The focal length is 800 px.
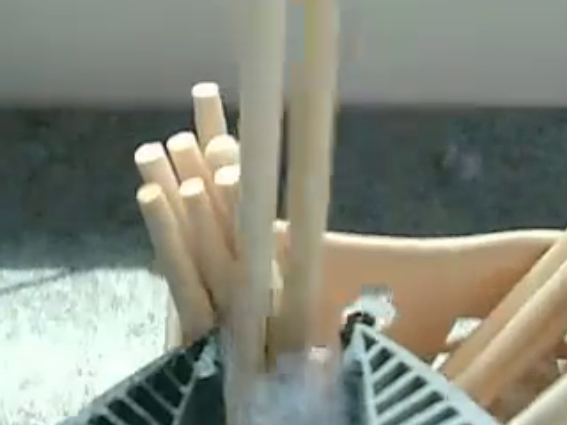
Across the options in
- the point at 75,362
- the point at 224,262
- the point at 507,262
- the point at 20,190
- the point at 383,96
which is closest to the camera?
the point at 224,262

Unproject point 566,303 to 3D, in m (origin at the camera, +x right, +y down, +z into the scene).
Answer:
(0.049, 0.016, 0.142)

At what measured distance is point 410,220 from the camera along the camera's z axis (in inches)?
14.53

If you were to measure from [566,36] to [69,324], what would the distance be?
265mm

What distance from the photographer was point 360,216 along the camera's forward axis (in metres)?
0.368

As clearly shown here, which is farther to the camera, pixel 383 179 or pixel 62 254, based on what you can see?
pixel 383 179

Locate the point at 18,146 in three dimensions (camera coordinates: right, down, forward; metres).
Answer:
(-0.125, -0.031, 0.373)

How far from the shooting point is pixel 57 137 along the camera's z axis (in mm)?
379

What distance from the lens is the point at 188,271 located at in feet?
0.411

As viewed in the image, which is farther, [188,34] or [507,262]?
[188,34]

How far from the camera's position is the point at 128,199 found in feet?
1.180

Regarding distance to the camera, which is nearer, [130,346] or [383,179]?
[130,346]

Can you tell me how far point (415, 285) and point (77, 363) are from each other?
0.182 meters

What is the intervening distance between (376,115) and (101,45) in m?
0.142

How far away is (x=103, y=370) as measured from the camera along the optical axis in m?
0.303

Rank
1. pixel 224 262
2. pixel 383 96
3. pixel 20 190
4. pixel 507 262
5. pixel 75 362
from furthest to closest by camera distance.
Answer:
pixel 383 96
pixel 20 190
pixel 75 362
pixel 507 262
pixel 224 262

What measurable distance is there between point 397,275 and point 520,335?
0.027 m

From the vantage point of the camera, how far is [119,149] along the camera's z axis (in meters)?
0.379

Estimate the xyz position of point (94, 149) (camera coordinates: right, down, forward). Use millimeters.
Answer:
(-90, -30, 377)

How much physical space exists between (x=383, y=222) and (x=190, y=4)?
5.13 inches

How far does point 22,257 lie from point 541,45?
261mm

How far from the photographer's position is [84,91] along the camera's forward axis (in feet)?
1.271

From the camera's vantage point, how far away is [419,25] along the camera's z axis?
1.235 feet
